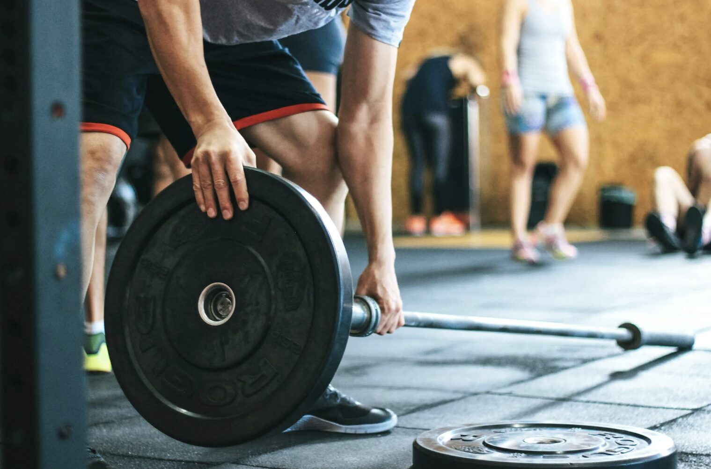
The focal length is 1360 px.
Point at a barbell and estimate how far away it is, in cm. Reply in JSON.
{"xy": [251, 313], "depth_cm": 251.6}
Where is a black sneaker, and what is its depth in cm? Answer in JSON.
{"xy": [345, 415], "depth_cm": 303.4}
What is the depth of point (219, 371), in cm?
252.4
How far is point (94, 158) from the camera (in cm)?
284.8
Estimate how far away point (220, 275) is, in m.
2.544
